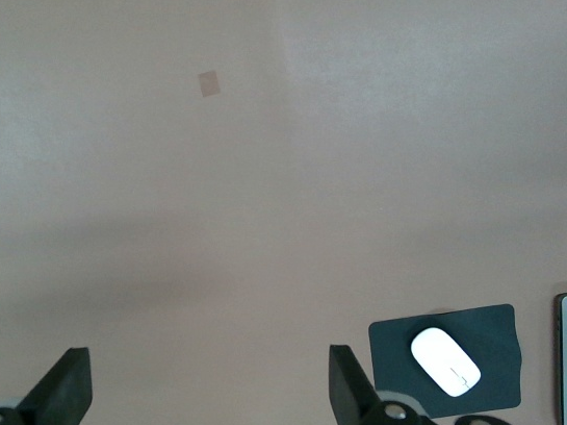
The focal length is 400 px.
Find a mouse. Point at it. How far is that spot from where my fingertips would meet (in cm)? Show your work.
Where the fingertips would meet: at (212, 354), depth ≈ 16.4 cm
Mouse: at (438, 353), depth ≈ 55.3 cm
Forward = object depth - fingertip depth = 55.3 - 16.4 = 38.9 cm
Right of the fingertips ≈ 28.8 cm
Down from the fingertips ≈ 14.8 cm
Straight-line distance = sqrt(forward^2 + right^2 + down^2) = sqrt(38.9^2 + 28.8^2 + 14.8^2) = 50.6 cm
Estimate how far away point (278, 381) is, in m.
0.581
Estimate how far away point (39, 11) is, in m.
0.508
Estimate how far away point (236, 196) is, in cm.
54.1
